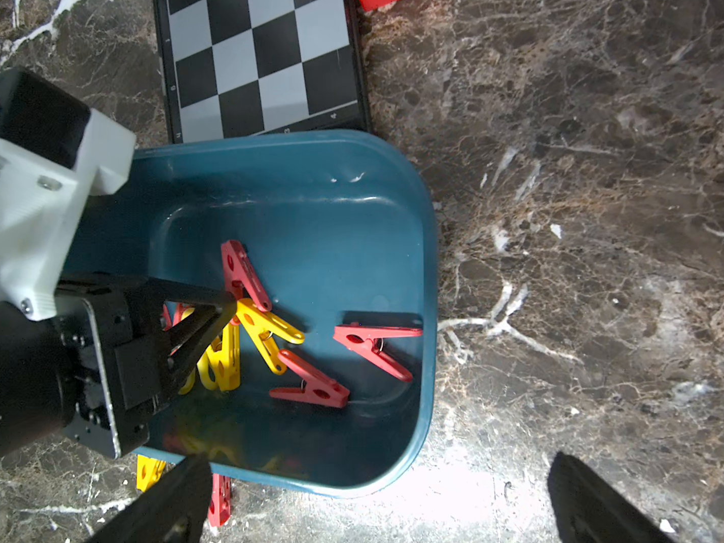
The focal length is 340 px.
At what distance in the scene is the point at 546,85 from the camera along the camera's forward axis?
196 millimetres

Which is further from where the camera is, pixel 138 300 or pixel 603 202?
pixel 603 202

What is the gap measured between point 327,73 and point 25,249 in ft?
0.55

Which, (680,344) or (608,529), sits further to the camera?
(680,344)

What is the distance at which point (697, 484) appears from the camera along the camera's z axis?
170 millimetres

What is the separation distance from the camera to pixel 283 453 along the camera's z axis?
193 millimetres

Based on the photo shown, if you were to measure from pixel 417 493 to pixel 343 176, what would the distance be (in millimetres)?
193

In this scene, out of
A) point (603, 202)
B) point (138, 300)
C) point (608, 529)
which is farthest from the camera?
point (603, 202)

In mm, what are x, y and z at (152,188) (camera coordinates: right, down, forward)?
(-145, -54, 245)

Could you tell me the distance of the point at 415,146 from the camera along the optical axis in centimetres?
22.0

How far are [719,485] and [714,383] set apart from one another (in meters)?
0.05

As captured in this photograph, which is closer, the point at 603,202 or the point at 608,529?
the point at 608,529

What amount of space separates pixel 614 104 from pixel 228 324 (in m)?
0.27

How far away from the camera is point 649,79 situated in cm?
17.9

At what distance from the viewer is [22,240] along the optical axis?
147mm

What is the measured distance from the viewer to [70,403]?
0.15 meters

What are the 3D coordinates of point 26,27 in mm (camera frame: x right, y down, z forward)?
(-321, -218, 344)

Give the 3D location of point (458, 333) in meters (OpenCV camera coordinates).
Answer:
(0.060, 0.036, 0.211)

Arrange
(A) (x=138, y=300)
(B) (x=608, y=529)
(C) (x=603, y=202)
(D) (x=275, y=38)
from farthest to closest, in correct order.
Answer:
(D) (x=275, y=38)
(C) (x=603, y=202)
(A) (x=138, y=300)
(B) (x=608, y=529)

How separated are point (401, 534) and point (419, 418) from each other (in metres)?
0.12

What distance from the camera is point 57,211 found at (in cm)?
14.8

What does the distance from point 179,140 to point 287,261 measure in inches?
4.25

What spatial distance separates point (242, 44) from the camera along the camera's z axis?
229 mm
